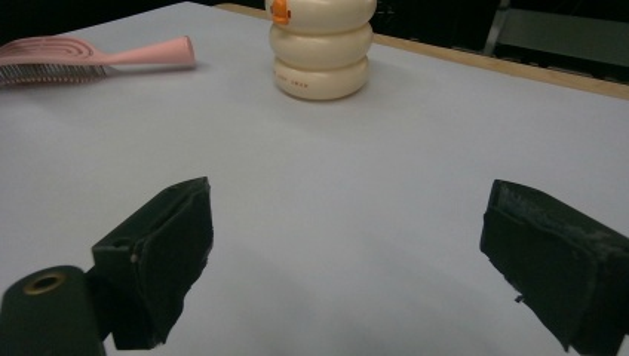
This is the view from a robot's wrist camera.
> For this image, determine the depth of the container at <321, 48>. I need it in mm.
282
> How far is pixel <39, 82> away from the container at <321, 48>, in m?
0.333
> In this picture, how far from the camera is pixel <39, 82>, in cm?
36.8
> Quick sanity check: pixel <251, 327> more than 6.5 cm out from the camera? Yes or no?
yes
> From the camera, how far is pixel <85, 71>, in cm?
37.0
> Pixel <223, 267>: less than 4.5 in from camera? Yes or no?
no
